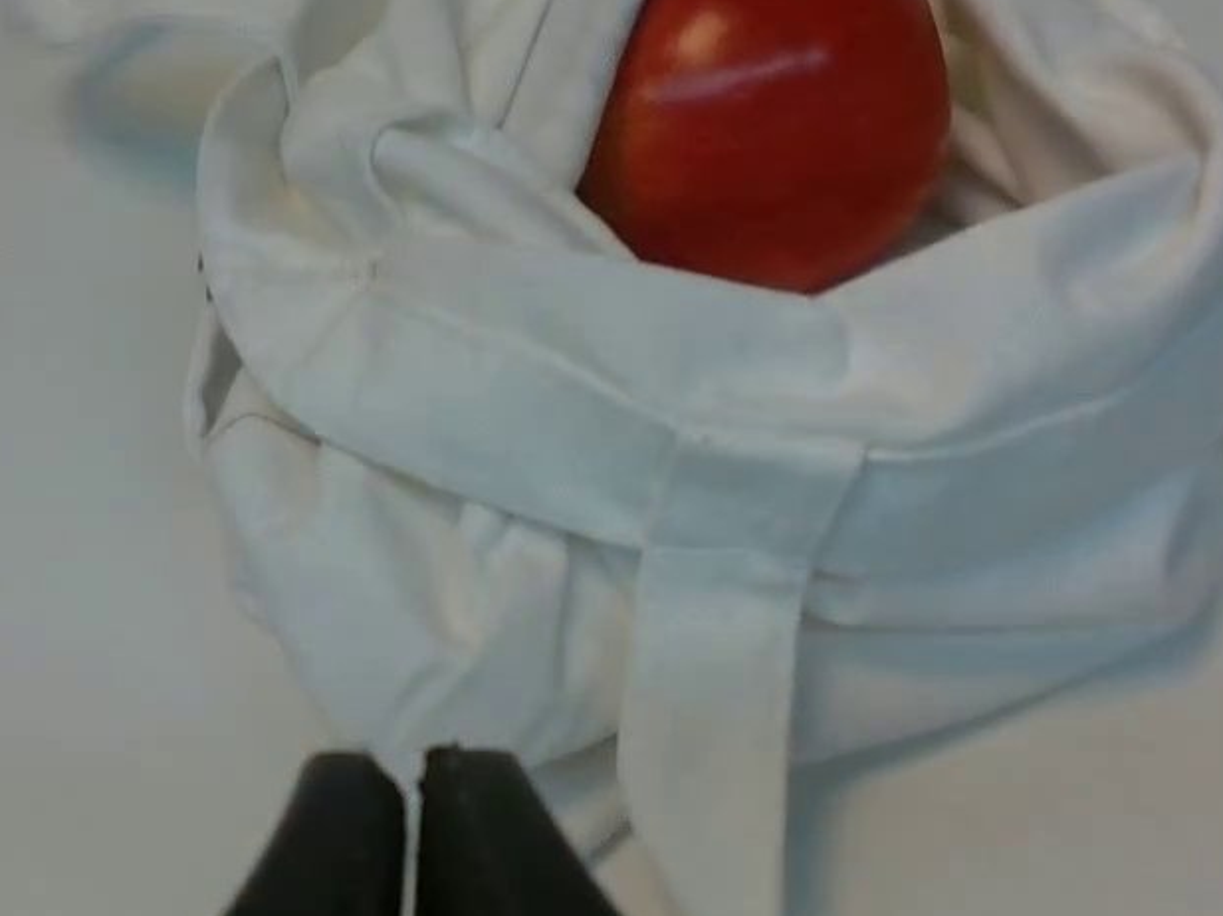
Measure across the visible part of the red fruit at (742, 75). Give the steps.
True span: about 5.7 cm
Endpoints: (629, 40), (943, 138)
Span in the image = sqrt((943 - 629)^2 + (138 - 40)^2) = 329 px
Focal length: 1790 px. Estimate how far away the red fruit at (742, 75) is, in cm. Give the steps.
Distance = focal length * true span / span in the image = 1790 * 5.7 / 329 = 31.0 cm
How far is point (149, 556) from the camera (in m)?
0.33
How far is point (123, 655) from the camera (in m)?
0.31
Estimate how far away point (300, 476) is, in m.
0.29
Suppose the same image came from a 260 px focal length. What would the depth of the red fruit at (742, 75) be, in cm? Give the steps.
Distance = focal length * true span / span in the image = 260 * 5.7 / 329 = 4.5 cm
